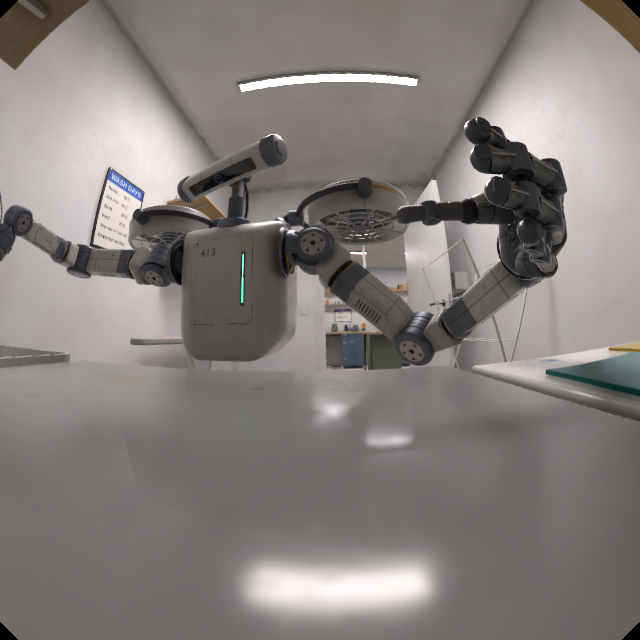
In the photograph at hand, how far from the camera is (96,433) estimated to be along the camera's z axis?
0.087m

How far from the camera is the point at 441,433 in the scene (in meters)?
0.104

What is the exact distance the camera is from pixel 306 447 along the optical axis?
101mm

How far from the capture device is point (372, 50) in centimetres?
96.5

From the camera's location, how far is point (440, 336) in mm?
406

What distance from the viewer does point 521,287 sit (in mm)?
270

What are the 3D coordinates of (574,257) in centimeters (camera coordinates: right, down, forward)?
(116.6, -28.6, 79.1)

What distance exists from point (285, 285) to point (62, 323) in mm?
982

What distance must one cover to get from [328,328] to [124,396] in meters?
6.544

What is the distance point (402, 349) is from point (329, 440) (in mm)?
393

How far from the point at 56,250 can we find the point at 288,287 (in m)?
0.584

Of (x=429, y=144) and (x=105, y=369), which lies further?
(x=429, y=144)

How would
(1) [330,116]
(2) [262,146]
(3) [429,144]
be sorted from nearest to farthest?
(2) [262,146] < (1) [330,116] < (3) [429,144]

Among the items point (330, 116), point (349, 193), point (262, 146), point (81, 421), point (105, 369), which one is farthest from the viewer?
point (330, 116)

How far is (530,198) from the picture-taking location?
8.2 centimetres

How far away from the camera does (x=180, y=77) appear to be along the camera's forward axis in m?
1.025

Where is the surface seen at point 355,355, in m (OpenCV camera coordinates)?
(0.813, 0.813, 5.996)

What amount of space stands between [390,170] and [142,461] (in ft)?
9.583

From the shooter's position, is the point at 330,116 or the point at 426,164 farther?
the point at 426,164

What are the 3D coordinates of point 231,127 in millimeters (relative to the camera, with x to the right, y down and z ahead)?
(-711, -1547, 1656)

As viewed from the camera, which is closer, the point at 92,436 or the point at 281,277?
the point at 92,436

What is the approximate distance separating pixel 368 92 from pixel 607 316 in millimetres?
1918

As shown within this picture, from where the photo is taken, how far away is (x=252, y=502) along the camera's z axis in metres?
0.061
